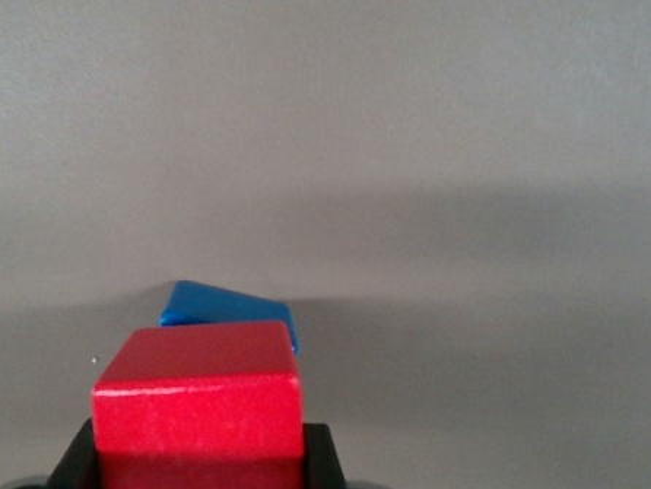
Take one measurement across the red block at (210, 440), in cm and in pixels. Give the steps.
Real size ≈ 5.0 cm
Edges: (96, 447), (303, 435)
Apparent size = √((303 − 96)² + (447 − 435)²) = 207 px
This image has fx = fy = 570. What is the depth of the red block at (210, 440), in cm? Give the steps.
Depth = focal length × real size ÷ apparent size = 570 × 5.0 ÷ 207 = 13.8 cm
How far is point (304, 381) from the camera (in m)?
0.249
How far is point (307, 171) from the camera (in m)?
0.232
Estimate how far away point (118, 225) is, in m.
0.236
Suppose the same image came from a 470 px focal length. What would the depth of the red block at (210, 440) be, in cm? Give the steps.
Depth = focal length × real size ÷ apparent size = 470 × 5.0 ÷ 207 = 11.4 cm
